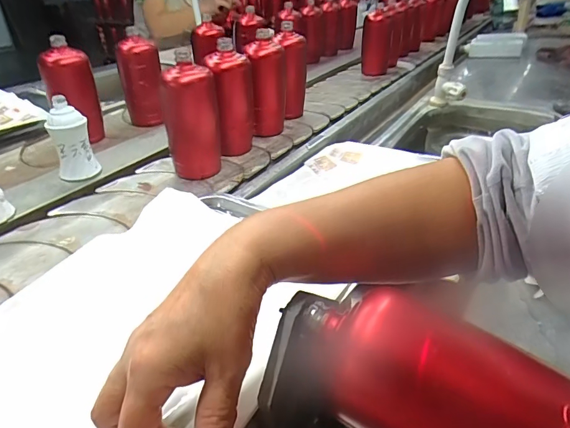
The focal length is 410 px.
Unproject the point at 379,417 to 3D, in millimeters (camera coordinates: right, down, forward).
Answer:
(51, 109, 218)

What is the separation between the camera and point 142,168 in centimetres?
69.2

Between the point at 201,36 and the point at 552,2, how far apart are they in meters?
2.252

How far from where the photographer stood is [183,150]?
0.658m

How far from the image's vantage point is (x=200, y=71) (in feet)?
2.031

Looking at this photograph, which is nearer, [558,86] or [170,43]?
[558,86]

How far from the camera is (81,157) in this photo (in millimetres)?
624

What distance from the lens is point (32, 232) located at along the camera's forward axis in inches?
20.89

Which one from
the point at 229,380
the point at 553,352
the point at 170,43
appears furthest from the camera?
the point at 170,43

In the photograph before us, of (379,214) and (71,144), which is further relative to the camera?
(71,144)

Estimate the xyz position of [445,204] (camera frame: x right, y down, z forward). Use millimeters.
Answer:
(110, -6, 279)

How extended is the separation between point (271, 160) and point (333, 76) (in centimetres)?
62.4

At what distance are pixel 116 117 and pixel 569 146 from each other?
35.12 inches

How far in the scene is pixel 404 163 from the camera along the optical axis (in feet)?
2.438

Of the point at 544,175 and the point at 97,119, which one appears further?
the point at 97,119

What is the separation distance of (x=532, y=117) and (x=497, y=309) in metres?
0.783

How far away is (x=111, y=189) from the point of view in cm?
62.7

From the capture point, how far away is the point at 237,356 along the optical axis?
218 mm

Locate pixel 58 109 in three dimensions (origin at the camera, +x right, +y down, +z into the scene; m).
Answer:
(-0.337, -0.155, 0.605)

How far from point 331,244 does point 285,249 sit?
0.031 meters

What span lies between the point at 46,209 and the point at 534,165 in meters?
0.593

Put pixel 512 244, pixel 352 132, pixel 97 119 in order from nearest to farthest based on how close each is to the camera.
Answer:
1. pixel 512 244
2. pixel 97 119
3. pixel 352 132

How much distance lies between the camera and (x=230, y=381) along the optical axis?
21.9cm
